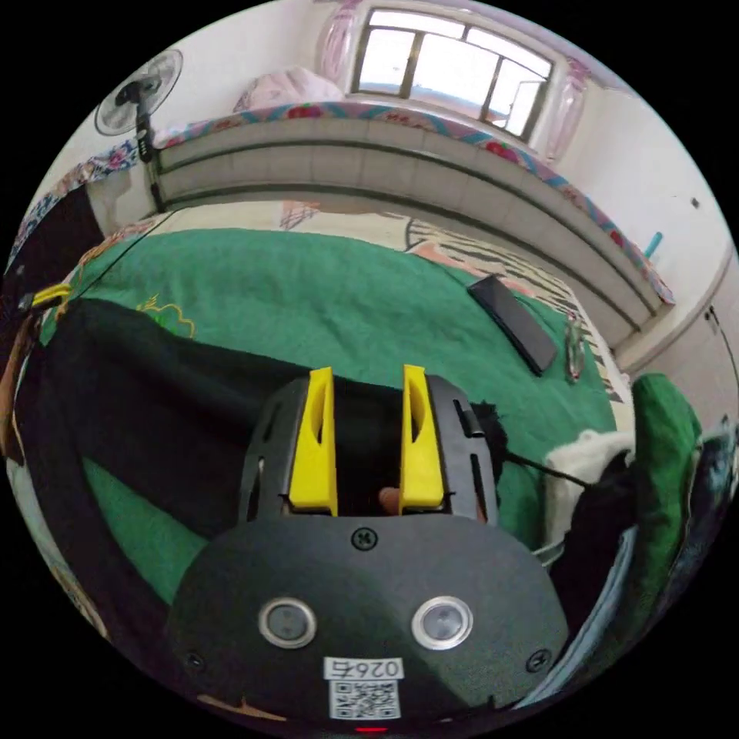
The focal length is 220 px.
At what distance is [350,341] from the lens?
27.3 centimetres

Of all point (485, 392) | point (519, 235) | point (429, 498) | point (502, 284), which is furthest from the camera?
point (519, 235)

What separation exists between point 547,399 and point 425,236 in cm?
44.5

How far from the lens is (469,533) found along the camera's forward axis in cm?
4.5

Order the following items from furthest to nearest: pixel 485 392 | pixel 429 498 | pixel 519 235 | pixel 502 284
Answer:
1. pixel 519 235
2. pixel 502 284
3. pixel 485 392
4. pixel 429 498

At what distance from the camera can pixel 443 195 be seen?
2.464 ft

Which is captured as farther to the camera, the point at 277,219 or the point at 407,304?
the point at 277,219

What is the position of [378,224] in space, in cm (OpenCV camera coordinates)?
(1.9, -37.1, 45.5)

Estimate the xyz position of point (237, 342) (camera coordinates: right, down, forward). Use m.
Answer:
(-0.174, -0.044, 0.251)

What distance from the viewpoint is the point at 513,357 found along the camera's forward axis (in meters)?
0.296

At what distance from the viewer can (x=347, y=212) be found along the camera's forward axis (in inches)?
18.68

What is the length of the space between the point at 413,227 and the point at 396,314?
1.154 feet

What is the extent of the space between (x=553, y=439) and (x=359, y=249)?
1.459ft

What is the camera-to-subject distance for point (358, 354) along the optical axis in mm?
267

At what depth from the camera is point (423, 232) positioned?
47.1cm

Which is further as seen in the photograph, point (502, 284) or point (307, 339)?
point (502, 284)

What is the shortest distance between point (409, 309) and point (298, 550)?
0.309 metres

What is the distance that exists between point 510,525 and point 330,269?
43.4 cm

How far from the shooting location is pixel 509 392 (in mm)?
266

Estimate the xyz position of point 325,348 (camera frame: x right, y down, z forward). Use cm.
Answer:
(-5.6, -3.6, 26.5)

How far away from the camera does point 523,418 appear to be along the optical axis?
252 millimetres

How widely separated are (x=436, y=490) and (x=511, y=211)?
1.242 meters
